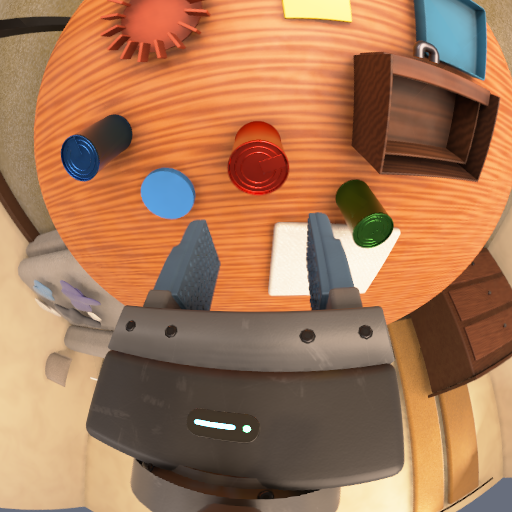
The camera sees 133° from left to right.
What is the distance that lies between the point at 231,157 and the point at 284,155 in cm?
5.1

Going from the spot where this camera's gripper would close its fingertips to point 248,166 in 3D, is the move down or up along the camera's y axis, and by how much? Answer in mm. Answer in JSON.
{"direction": "up", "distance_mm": 80}

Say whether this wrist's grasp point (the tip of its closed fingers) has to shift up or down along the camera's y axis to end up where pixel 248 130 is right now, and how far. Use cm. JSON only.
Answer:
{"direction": "up", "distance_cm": 13.1}

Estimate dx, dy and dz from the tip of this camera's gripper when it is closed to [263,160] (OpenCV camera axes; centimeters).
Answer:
(0.5, -8.4, 7.0)

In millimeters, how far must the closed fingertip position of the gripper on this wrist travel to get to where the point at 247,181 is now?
113

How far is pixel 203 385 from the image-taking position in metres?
0.052

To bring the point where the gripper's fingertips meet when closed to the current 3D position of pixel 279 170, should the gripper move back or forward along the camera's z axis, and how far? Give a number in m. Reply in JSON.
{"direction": "forward", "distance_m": 0.080}

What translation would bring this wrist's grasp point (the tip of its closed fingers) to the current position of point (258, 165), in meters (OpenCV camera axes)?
(0.000, -0.081, 0.076)

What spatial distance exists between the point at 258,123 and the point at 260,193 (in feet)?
0.315

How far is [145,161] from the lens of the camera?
0.279 meters

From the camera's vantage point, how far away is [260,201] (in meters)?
0.338

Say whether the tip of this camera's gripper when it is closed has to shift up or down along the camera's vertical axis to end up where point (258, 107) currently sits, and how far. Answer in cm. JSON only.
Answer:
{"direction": "up", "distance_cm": 17.5}

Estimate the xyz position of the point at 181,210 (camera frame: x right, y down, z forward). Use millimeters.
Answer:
(-119, -73, 335)

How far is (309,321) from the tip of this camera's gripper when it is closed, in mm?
75

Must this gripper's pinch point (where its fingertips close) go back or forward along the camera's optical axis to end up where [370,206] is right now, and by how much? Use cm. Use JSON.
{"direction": "forward", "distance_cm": 12.4}

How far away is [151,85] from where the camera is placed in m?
0.198

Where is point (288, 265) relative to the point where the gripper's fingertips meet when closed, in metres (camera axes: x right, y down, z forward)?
(0.061, 0.027, 0.292)

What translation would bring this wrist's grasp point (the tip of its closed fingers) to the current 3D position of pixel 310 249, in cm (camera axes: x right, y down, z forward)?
(2.6, 0.6, -1.9)

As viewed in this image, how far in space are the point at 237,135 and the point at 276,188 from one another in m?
0.089

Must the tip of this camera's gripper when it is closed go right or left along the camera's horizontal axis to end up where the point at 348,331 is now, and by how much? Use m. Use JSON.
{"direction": "right", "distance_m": 0.025}
